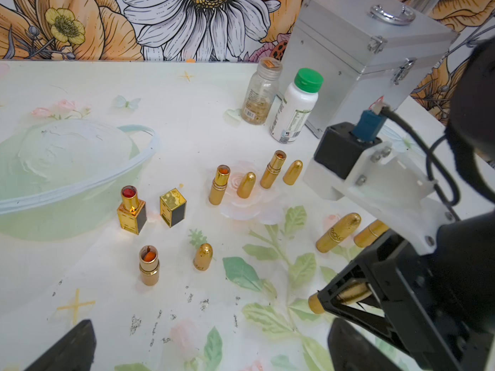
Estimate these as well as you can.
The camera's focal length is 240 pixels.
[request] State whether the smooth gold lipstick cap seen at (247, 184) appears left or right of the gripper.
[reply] right
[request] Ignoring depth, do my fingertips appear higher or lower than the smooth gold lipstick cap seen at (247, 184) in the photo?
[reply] lower
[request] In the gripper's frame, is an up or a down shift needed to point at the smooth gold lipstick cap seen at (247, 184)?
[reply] down
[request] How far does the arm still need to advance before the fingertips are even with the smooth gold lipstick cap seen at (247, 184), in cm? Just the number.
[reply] 23.9
